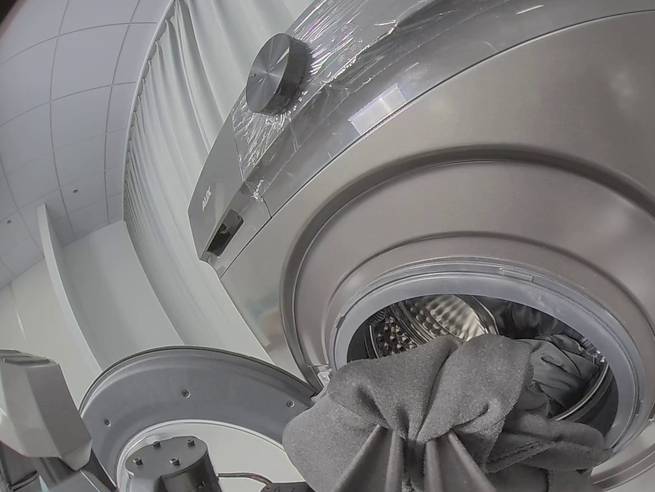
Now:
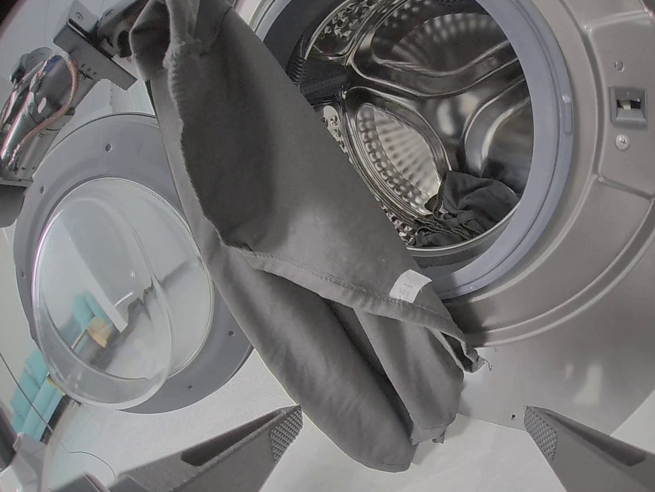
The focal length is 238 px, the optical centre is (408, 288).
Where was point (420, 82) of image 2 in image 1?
hidden
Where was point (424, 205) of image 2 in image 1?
hidden
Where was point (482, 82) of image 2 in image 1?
hidden
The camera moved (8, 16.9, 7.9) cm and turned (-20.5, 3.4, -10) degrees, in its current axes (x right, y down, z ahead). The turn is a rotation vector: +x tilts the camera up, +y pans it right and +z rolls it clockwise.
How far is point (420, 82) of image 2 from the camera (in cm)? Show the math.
In image 1: hidden, so can't triangulate
Estimated depth ≈ 33.8 cm
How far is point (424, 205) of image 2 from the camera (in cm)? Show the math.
In image 1: hidden, so can't triangulate
Estimated depth ≈ 46.3 cm
